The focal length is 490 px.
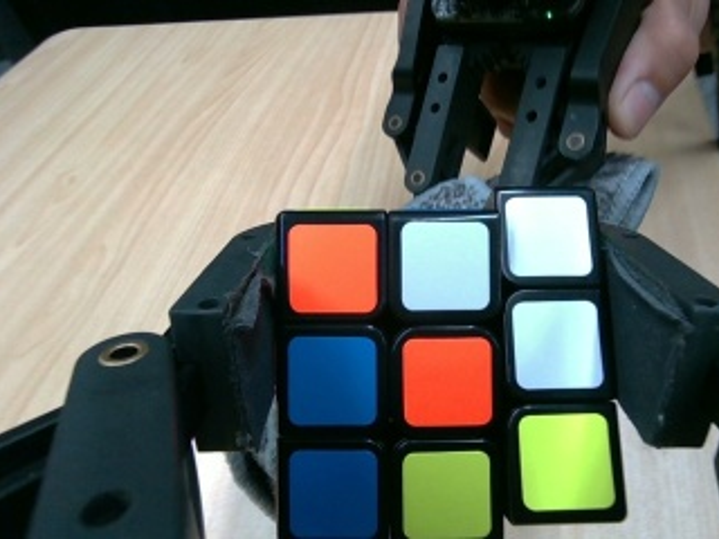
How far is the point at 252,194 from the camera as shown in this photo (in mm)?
315

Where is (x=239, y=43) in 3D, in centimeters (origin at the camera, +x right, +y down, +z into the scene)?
(-10.8, -20.6, 45.4)

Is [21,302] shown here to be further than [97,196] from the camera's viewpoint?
No

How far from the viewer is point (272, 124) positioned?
36.1 cm

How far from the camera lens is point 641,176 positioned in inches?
5.57

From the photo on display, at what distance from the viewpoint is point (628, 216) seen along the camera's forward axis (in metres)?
0.146

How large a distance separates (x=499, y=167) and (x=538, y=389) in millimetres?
227

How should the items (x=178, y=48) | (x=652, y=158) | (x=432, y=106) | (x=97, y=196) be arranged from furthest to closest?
(x=178, y=48)
(x=97, y=196)
(x=652, y=158)
(x=432, y=106)

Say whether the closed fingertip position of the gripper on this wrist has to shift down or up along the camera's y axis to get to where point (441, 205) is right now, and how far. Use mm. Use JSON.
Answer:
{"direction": "up", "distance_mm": 22}

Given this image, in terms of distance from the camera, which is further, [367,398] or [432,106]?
[432,106]

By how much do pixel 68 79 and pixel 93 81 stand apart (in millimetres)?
30

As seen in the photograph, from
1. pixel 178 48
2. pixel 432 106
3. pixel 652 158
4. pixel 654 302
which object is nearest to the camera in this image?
pixel 654 302

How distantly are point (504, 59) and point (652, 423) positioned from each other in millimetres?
130

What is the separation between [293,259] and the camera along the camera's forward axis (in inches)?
3.53

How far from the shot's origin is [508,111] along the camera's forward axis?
0.597 feet

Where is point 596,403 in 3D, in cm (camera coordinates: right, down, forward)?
(4.1, 2.3, 8.0)

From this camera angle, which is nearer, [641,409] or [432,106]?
[641,409]

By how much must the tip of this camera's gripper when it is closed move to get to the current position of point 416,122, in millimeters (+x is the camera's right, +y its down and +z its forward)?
(0, -53, 58)

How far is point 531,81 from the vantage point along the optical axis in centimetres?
14.1

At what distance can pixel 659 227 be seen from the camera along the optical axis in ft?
0.775

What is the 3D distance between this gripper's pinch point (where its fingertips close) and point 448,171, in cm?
6.9

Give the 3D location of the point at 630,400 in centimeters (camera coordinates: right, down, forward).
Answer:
(4.6, 2.2, 7.8)

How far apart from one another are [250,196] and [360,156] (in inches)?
2.94

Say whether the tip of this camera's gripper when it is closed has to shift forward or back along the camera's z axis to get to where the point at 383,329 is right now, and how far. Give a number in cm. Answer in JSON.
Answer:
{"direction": "back", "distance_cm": 2.3}

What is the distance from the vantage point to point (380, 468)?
0.271 feet

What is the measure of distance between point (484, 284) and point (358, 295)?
0.89 inches

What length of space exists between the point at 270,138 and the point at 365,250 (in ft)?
0.931
